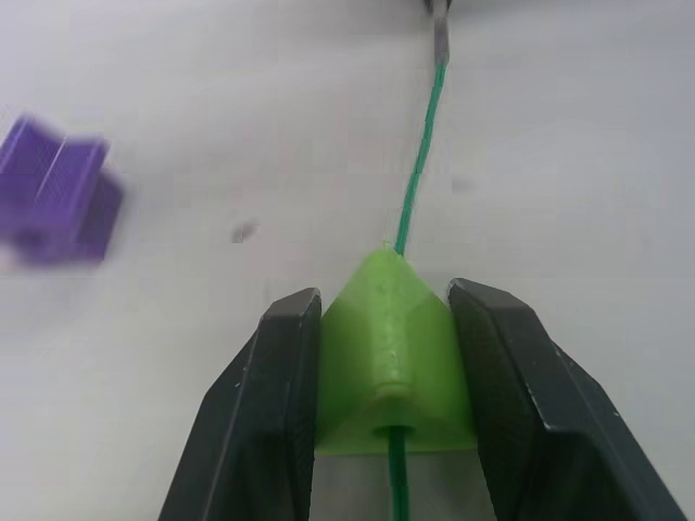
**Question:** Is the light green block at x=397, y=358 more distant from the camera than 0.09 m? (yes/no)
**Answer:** no

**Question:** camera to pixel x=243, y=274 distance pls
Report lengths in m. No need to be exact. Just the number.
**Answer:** 0.11

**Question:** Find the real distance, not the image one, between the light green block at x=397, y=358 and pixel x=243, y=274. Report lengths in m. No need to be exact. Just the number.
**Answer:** 0.06

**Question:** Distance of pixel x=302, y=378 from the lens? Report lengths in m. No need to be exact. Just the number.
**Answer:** 0.07

